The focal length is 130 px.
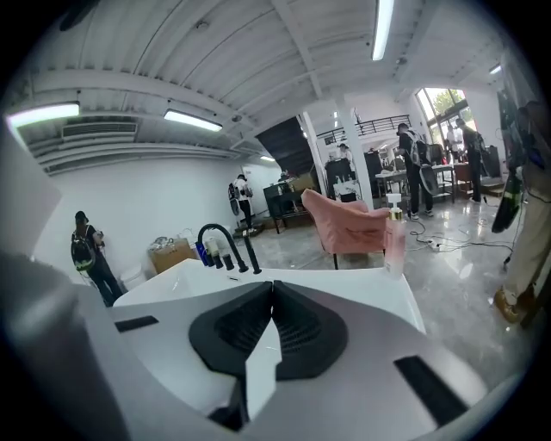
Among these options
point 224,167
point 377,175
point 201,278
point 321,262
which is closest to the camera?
point 201,278

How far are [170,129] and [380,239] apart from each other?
12.838ft

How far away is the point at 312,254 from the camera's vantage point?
1763mm

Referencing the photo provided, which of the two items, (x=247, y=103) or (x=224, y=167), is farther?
(x=224, y=167)

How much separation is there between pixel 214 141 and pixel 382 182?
4447mm

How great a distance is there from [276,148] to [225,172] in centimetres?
188.6

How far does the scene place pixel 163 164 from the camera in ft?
7.83

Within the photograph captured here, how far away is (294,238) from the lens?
8.358 feet

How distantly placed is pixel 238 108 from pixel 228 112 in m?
0.29

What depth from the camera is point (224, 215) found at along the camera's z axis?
3921mm

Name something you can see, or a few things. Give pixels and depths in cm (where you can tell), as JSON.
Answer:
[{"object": "pink armchair", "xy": [344, 225], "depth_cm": 95.3}, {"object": "mezzanine railing", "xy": [365, 128]}]

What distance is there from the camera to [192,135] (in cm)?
256.9

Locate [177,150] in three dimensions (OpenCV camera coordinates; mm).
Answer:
(-2279, -1598, 2411)

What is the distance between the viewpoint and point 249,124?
2.75 m

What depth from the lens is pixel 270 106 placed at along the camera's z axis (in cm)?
256.9

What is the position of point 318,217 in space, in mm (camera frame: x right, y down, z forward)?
(395, -10, 1165)

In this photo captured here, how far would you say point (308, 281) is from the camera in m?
0.47

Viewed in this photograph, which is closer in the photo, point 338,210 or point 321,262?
point 338,210
